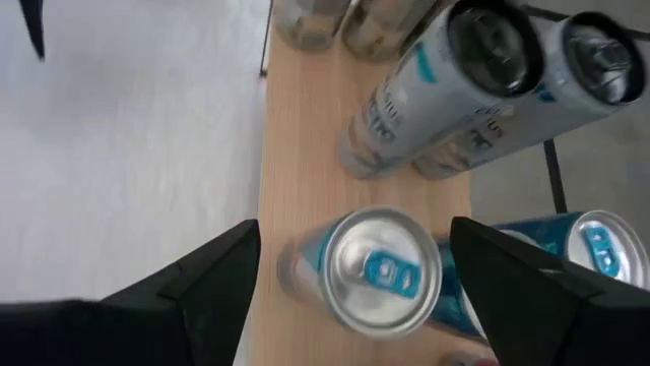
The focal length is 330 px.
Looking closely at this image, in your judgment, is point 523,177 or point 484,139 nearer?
point 484,139

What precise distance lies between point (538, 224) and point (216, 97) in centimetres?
38.1

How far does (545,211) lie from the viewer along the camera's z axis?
5.018 ft

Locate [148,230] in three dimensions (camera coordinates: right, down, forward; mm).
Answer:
(-197, 55, 371)

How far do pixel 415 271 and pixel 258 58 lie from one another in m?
0.404

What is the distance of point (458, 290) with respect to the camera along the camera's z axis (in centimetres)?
14.4

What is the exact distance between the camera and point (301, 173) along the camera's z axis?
276mm

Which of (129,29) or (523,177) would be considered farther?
(523,177)

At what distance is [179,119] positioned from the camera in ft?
1.346

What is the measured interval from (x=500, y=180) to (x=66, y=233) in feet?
5.227

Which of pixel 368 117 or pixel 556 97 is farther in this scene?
pixel 368 117

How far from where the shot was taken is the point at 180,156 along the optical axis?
40.0cm

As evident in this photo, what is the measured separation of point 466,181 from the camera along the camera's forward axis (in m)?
0.319

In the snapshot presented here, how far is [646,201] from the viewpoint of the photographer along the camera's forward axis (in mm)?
1711

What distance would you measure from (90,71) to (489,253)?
1.561ft

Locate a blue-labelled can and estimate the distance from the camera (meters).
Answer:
[381,269], 0.134 meters

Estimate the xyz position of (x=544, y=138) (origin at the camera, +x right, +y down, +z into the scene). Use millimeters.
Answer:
(138, -27, 201)

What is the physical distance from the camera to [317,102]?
29.6 centimetres
